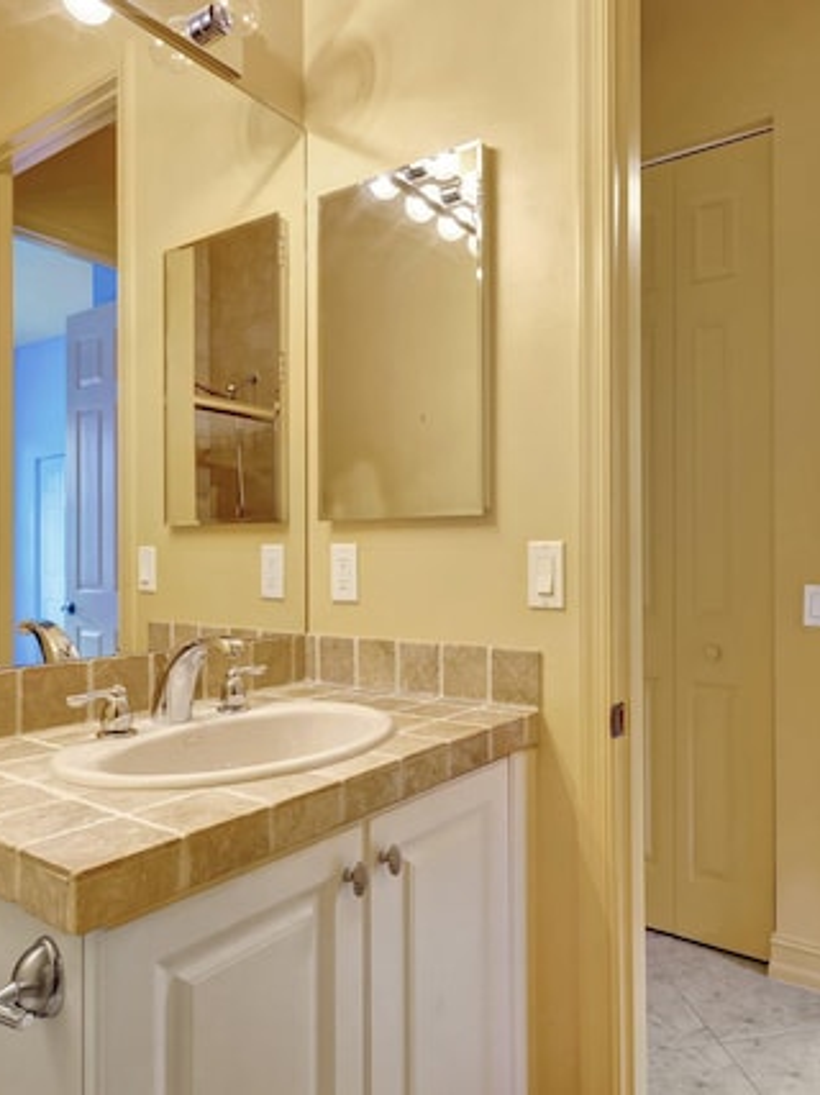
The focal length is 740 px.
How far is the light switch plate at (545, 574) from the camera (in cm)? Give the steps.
Edges: (545, 540), (546, 609)
Actual size ≈ 12.2 cm
Apparent size = √((546 - 545)² + (609 - 540)²) = 69 px
Depth = focal length × actual size / apparent size = 740 × 12.2 / 69 = 130.8 cm
